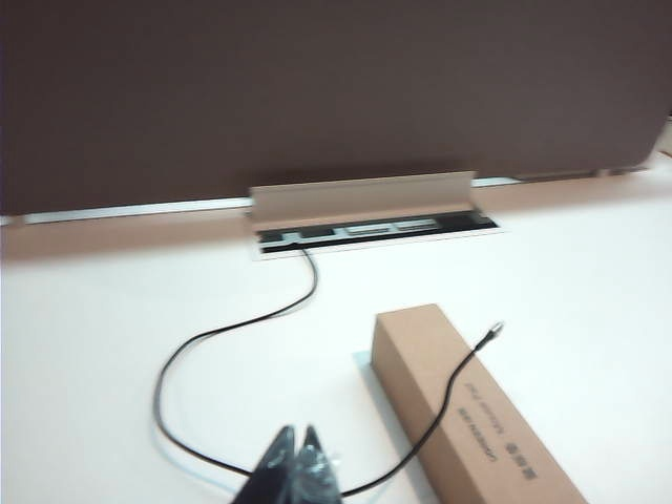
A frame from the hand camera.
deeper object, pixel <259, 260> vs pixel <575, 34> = pixel <575, 34>
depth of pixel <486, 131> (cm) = 81.4
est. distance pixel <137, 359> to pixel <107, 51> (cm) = 37.6
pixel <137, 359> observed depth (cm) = 47.5
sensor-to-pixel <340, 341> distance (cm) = 51.5
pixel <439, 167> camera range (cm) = 82.7
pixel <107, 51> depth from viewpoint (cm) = 58.3
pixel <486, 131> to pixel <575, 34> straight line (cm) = 19.3
